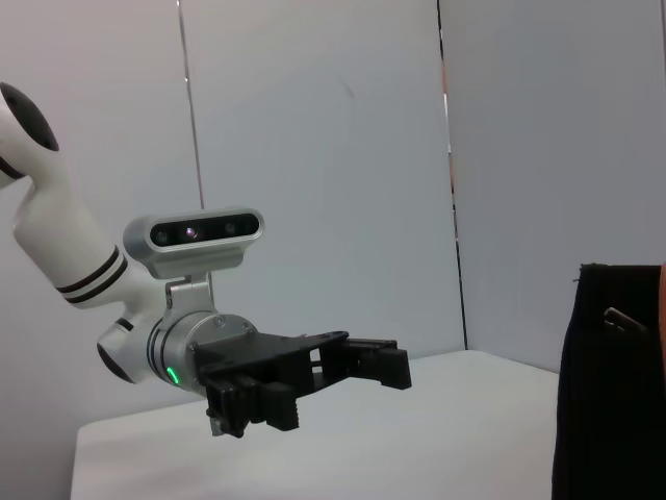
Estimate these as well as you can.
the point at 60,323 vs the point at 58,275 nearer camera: the point at 58,275
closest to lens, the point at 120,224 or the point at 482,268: the point at 120,224
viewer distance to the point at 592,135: 29.8 in
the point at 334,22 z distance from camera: 36.5 in
